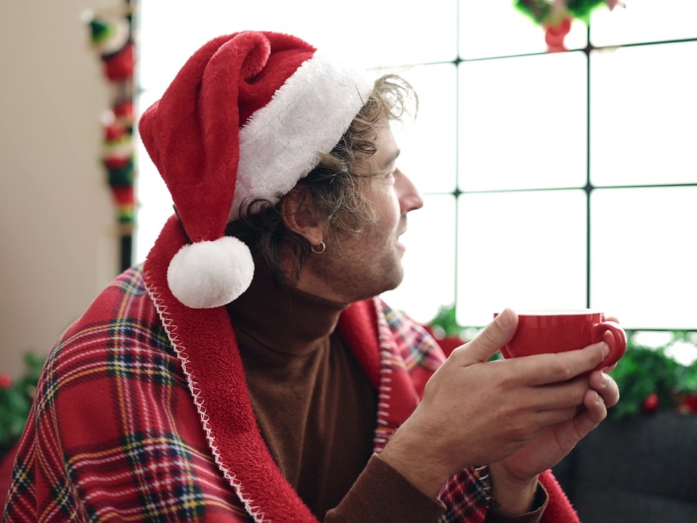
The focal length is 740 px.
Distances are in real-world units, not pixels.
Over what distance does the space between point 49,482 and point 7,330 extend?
186 centimetres

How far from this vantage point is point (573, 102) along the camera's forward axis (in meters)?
2.17

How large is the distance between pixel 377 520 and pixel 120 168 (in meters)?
1.85

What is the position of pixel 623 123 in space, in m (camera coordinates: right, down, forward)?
(0.78, -0.39, 2.12)

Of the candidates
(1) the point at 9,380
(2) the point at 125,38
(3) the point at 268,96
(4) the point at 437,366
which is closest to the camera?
(3) the point at 268,96

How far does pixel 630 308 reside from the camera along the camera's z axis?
2140mm

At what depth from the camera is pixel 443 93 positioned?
91.2 inches

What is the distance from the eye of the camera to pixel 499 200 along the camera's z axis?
2.27 meters

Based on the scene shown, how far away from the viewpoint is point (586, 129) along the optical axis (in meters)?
2.15

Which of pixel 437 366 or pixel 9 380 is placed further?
pixel 9 380

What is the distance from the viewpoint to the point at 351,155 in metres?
1.11

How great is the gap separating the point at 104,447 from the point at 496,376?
0.48 metres

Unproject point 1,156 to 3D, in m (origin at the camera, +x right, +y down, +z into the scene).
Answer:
(-1.23, -0.37, 2.63)

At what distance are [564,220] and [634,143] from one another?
29 cm

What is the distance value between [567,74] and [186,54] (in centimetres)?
130

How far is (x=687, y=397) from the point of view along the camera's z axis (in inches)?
66.9

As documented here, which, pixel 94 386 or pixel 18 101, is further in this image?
pixel 18 101

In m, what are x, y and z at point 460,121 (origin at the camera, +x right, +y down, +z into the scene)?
(0.35, -0.43, 2.30)

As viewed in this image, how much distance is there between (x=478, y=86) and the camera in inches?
89.8

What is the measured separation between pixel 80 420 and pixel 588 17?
5.60ft

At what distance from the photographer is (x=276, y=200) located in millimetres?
1065

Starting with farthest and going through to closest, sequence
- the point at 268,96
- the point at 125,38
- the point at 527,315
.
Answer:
the point at 125,38 > the point at 268,96 > the point at 527,315

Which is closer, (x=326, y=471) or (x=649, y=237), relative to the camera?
(x=326, y=471)
